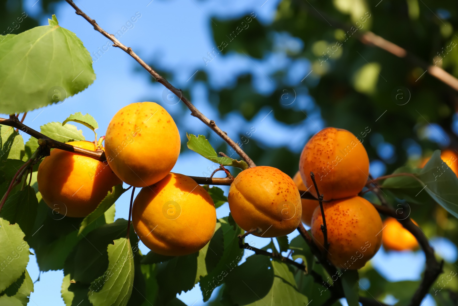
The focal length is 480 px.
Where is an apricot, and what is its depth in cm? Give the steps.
Pixel: (74, 181)
Opposite edges: (36, 179), (122, 182)
Apparent size = sqrt((122 - 36)**2 + (182 - 179)**2) = 86 px
Physical size ~ 4.6 cm
Distance from the camera = focal length * physical size / apparent size = 480 * 4.6 / 86 = 25.7 cm
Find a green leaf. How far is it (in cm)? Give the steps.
Pixel: (225, 259)
Opposite edges: (205, 301), (236, 225)
Apparent size = sqrt((236 - 205)**2 + (301 - 225)**2) = 82 px
Physical size ~ 5.1 cm
Distance from the camera = focal length * physical size / apparent size = 480 * 5.1 / 82 = 29.9 cm
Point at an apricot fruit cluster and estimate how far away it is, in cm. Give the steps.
Pixel: (339, 198)
Opposite edges: (324, 129), (356, 268)
Apparent size = sqrt((356 - 324)**2 + (268 - 129)**2) = 143 px
Physical size ~ 8.8 cm
Distance from the camera = focal length * physical size / apparent size = 480 * 8.8 / 143 = 29.5 cm
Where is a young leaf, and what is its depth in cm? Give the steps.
Pixel: (211, 152)
Opposite edges: (186, 136), (244, 169)
Apparent size = sqrt((244 - 186)**2 + (169 - 136)**2) = 67 px
Physical size ~ 3.6 cm
Distance from the camera = focal length * physical size / apparent size = 480 * 3.6 / 67 = 25.8 cm
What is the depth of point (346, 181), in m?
0.30
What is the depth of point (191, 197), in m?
0.25
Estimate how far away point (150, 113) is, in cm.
24.8
